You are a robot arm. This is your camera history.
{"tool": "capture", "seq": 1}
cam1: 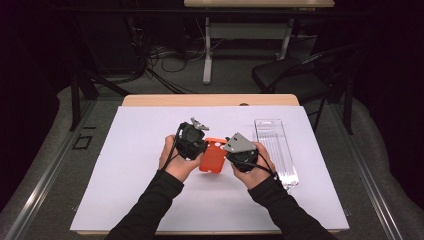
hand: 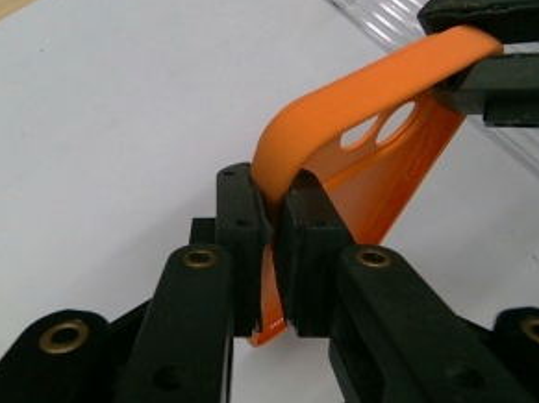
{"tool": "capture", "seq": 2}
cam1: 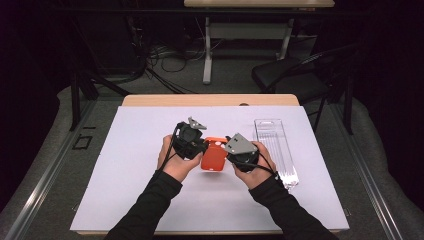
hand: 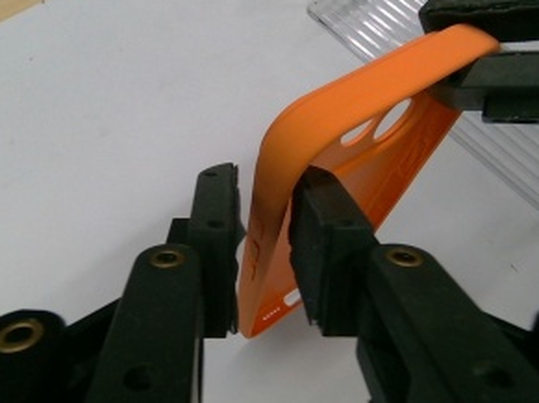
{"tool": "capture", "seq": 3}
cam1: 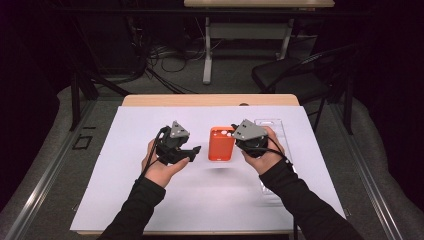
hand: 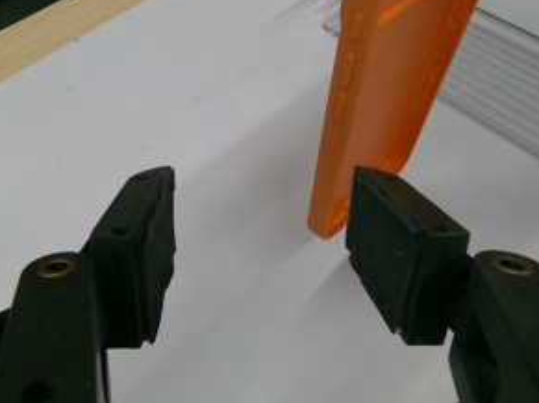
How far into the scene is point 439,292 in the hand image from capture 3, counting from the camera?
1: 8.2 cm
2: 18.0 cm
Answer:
1: 8.2 cm
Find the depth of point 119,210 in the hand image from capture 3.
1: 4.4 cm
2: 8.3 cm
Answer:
2: 8.3 cm
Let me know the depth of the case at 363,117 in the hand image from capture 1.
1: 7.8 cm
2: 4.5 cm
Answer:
1: 7.8 cm
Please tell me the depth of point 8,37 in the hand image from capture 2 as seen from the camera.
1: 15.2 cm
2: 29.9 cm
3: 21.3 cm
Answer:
2: 29.9 cm
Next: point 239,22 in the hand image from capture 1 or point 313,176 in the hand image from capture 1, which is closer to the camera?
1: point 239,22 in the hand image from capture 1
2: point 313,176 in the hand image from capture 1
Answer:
2: point 313,176 in the hand image from capture 1
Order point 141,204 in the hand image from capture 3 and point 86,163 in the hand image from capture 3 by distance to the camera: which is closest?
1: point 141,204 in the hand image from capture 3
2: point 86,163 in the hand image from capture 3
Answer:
1: point 141,204 in the hand image from capture 3
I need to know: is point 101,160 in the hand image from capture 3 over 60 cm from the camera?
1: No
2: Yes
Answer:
1: No
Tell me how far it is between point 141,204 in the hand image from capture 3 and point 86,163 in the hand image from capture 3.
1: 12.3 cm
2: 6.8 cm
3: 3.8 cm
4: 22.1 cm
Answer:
4: 22.1 cm
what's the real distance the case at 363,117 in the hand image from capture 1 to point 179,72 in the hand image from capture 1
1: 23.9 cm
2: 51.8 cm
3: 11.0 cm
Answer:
1: 23.9 cm
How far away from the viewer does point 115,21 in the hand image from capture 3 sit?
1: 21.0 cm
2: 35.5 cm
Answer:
2: 35.5 cm
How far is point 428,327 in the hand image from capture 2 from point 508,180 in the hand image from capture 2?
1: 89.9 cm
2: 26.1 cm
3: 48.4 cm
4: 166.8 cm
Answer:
2: 26.1 cm
